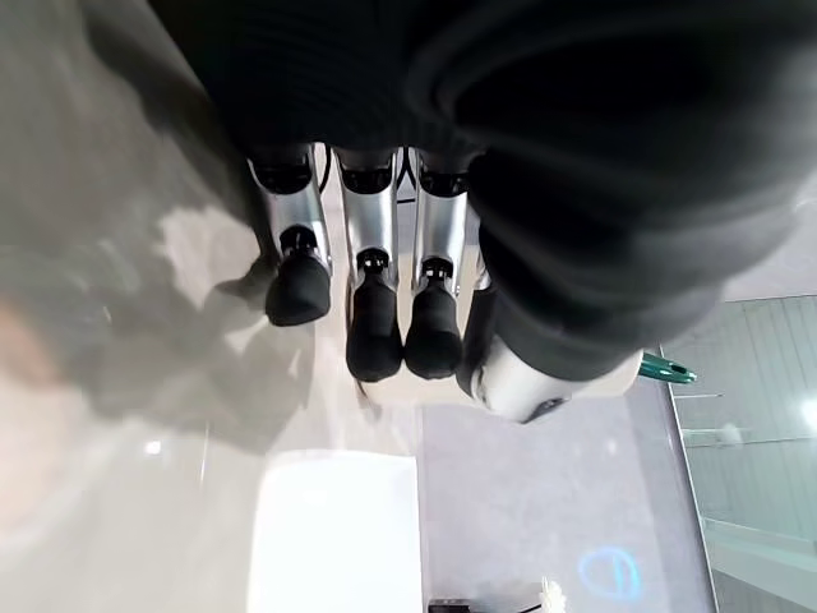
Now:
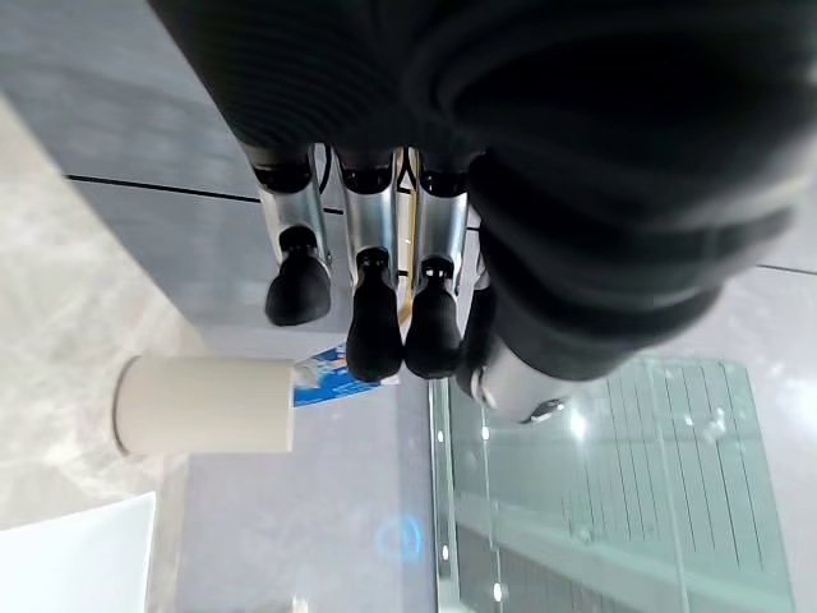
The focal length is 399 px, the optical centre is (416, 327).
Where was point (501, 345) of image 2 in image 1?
on the gripper
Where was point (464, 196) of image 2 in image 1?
on the gripper
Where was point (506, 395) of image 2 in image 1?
on the gripper
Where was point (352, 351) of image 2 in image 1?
on the gripper
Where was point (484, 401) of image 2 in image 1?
on the gripper
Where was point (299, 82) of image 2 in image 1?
on the gripper
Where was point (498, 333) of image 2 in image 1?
on the gripper
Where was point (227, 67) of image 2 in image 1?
on the gripper
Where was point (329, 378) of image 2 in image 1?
hidden
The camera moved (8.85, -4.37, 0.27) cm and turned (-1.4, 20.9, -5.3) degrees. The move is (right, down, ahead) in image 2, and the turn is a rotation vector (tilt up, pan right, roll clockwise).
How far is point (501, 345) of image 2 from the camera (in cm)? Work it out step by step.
In image 1: it moves with the camera, so can't triangulate
Depth by eye ~ 9.4 cm
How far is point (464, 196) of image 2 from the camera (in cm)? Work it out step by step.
In image 1: it moves with the camera, so can't triangulate
Depth by eye ~ 12.6 cm
